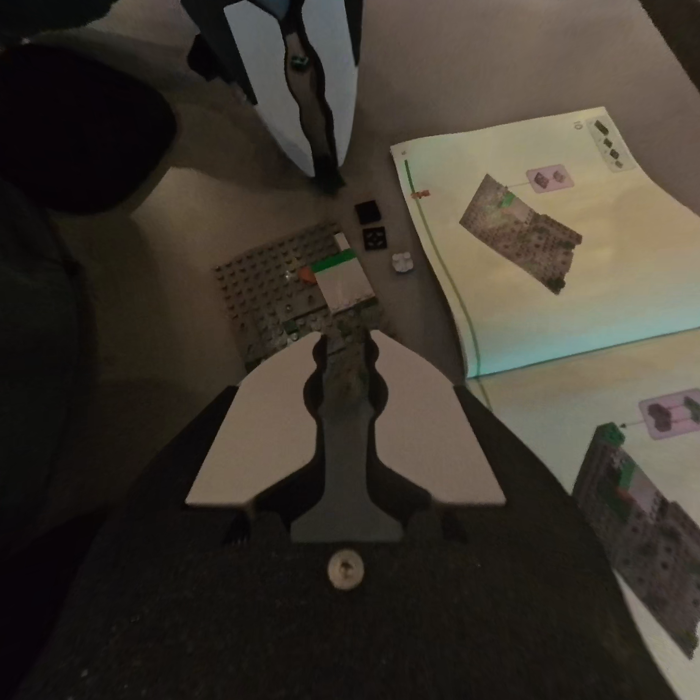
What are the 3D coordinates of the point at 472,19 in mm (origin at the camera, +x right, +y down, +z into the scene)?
(110, -300, 285)

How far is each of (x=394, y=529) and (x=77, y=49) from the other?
49.0 centimetres

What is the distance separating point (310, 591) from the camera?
46 millimetres

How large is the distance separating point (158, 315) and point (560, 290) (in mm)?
264

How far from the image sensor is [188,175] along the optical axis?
0.245 meters

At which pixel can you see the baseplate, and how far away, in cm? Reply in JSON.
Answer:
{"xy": [257, 283], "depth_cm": 21.4}

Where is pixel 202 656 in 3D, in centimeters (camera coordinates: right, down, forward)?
(-2.0, 4.1, 4.0)

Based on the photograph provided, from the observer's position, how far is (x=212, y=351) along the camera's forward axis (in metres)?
0.204

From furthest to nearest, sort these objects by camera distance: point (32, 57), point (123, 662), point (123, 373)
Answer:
point (32, 57)
point (123, 373)
point (123, 662)

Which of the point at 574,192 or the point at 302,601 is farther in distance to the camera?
the point at 574,192

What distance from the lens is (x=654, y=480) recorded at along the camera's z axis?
17.4 cm

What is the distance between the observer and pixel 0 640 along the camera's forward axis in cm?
14.5

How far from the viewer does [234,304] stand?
0.212m

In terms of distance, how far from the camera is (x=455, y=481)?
0.067m

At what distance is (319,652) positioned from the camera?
4.0 cm

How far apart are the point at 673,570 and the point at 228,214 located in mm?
351

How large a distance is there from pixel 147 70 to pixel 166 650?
1.347 ft

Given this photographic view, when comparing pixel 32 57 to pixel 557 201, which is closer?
pixel 557 201
